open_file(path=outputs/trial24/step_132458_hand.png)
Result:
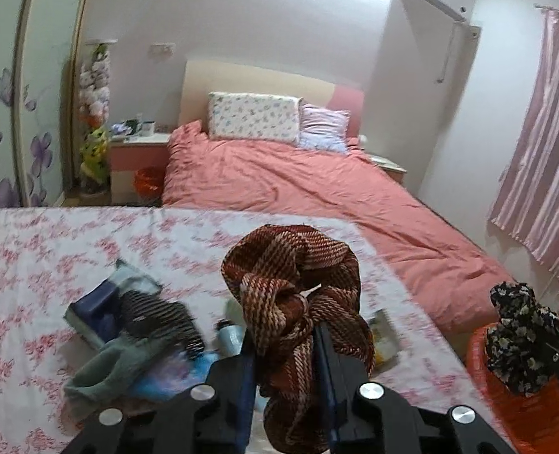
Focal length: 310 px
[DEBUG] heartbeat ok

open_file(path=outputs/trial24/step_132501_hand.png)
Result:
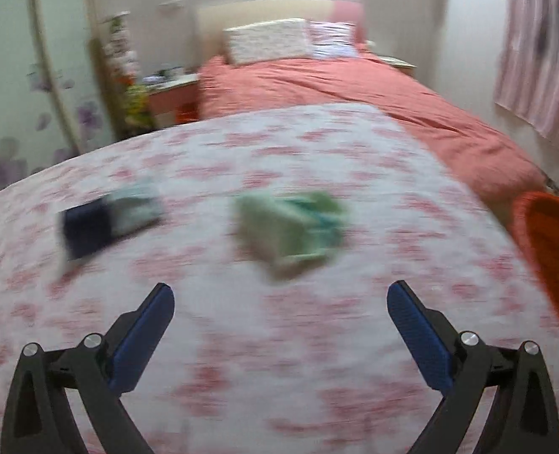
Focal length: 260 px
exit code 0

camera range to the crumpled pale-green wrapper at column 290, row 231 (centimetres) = 18
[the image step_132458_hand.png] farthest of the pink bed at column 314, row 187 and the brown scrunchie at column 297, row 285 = pink bed
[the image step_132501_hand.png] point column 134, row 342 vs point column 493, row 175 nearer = point column 134, row 342
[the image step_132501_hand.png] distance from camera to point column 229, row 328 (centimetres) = 16
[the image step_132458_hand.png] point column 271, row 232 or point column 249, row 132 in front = point column 271, row 232
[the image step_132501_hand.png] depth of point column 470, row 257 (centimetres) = 18
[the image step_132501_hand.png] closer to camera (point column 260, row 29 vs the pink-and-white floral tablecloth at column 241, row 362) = pink-and-white floral tablecloth at column 241, row 362
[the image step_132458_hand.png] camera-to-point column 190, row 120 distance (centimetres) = 207
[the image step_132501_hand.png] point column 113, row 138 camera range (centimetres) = 179
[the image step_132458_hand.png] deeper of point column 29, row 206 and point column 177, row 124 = point column 177, row 124
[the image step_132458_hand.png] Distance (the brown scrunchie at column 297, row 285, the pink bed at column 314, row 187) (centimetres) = 143
